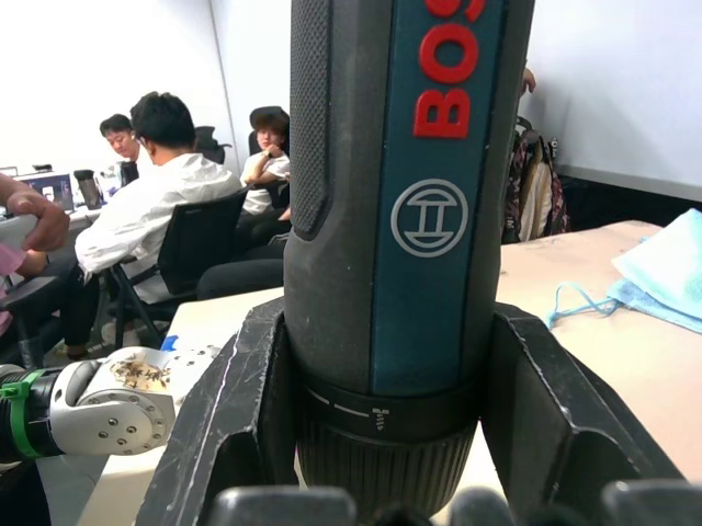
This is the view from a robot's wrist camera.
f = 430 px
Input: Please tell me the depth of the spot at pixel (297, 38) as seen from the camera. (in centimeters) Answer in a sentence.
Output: The spot at pixel (297, 38) has a depth from the camera of 6.2 cm.
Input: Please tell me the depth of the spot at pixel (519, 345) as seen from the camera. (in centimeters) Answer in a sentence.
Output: The spot at pixel (519, 345) has a depth from the camera of 6.8 cm.
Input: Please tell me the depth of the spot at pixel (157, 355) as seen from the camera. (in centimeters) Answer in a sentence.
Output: The spot at pixel (157, 355) has a depth from the camera of 29.4 cm.
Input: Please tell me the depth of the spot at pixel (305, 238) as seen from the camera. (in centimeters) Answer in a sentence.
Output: The spot at pixel (305, 238) has a depth from the camera of 6.6 cm.
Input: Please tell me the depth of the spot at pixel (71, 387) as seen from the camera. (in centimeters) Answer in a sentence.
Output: The spot at pixel (71, 387) has a depth from the camera of 27.0 cm.
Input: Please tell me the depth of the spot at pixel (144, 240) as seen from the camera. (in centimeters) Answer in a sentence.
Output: The spot at pixel (144, 240) has a depth from the camera of 141.0 cm.
